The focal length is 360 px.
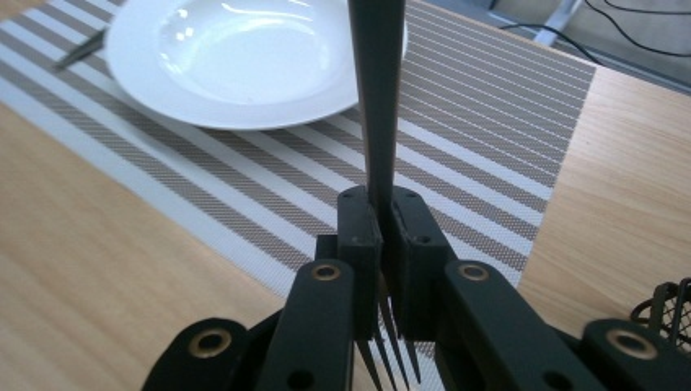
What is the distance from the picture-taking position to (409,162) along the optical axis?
9.35 inches

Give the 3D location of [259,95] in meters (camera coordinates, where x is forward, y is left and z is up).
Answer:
(0.256, 0.062, 0.072)

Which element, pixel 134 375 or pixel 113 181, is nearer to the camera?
pixel 134 375

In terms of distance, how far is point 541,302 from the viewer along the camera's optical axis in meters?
0.190

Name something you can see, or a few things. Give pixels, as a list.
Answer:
- fork [377,98]

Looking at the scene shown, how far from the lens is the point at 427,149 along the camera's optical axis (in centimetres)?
24.5

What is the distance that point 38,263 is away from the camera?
0.621ft

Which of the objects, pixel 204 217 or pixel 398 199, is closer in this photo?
pixel 398 199

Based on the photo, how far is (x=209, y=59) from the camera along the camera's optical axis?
276 mm

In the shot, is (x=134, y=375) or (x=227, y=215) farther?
(x=227, y=215)

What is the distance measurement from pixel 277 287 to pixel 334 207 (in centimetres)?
5.8

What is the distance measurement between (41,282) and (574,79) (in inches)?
15.48

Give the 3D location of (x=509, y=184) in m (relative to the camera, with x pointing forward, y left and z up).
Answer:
(0.231, -0.107, 0.007)

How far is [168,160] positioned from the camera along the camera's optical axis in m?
0.230

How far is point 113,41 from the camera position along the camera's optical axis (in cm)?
23.9

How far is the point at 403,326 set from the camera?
8.2 cm

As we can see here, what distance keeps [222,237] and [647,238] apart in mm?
254

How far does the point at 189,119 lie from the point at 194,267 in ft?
0.274
